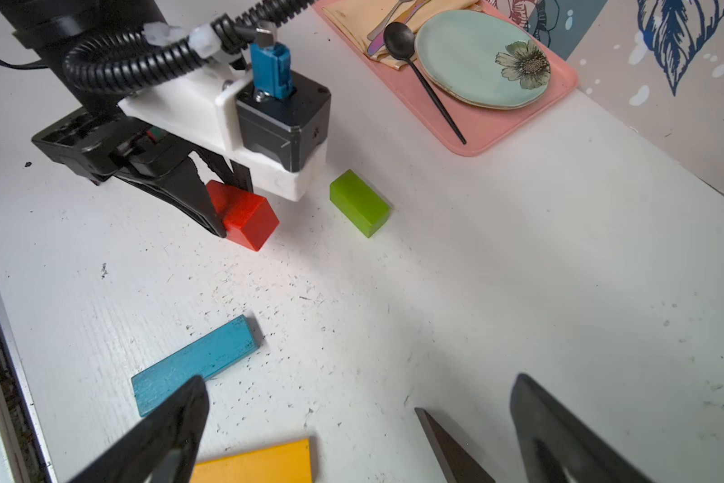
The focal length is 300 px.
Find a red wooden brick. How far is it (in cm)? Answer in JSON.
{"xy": [243, 213], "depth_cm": 21.7}
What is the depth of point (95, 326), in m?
0.262
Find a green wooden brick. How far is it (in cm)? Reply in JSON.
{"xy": [358, 201], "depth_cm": 30.6}
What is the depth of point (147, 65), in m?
0.107
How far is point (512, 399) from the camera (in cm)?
9.6
